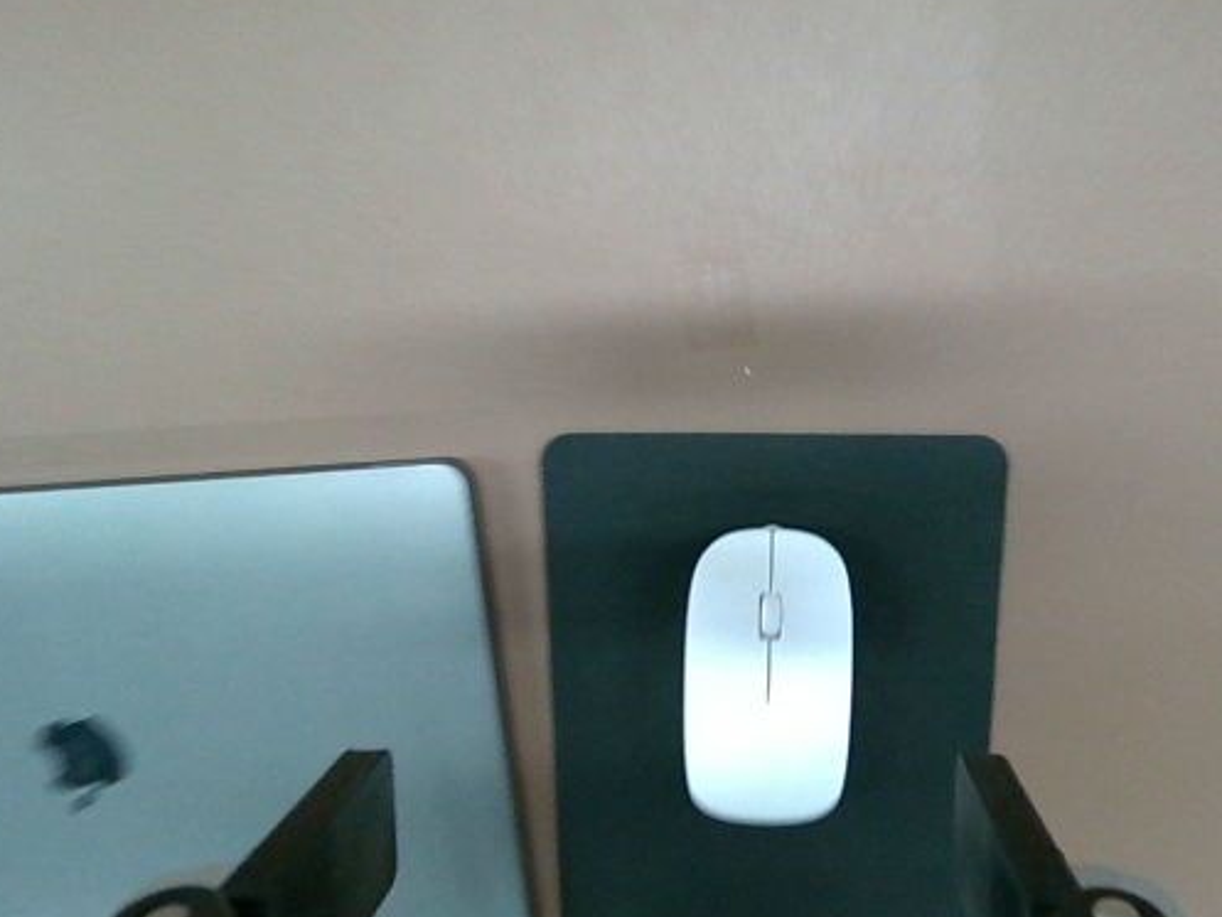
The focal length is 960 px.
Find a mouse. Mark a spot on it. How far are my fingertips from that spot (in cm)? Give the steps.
Where the fingertips would meet: at (678, 776), depth ≈ 16.4 cm
Mouse: at (765, 657), depth ≈ 32.8 cm
Forward = object depth − fingertip depth = 32.8 − 16.4 = 16.4 cm
Right of the fingertips ≈ 2.0 cm
Down from the fingertips ≈ 2.1 cm
Total distance = √(forward² + right² + down²) = √(16.4² + 2.0² + 2.1²) = 16.7 cm
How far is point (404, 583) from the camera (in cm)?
33.2
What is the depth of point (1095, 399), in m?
0.33
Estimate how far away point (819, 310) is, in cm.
32.3
